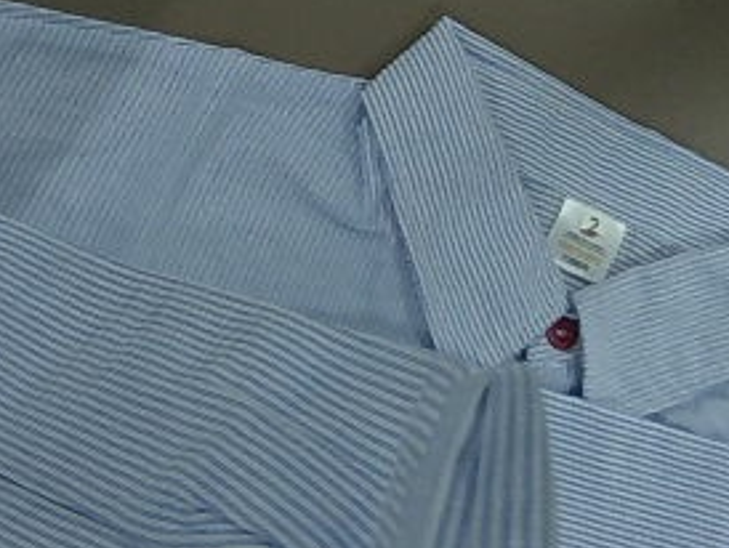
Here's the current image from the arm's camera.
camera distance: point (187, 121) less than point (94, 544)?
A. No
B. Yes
A
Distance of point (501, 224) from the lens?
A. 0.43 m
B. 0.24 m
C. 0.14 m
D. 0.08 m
A
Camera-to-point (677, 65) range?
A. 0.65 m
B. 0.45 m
B
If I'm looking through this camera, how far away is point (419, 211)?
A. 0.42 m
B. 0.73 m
A
